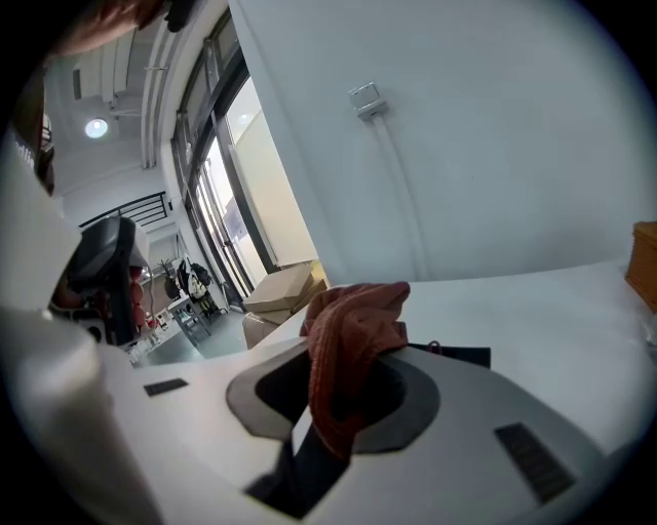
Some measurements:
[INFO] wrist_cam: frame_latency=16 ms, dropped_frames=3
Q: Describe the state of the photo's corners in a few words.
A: Dark, with heavy vignetting
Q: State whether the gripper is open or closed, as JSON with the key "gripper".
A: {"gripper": "closed"}
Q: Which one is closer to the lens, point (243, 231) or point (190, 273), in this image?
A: point (243, 231)
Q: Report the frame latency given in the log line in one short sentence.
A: The frame latency is 16 ms.
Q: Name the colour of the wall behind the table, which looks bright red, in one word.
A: White
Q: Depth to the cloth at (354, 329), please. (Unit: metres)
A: 0.08
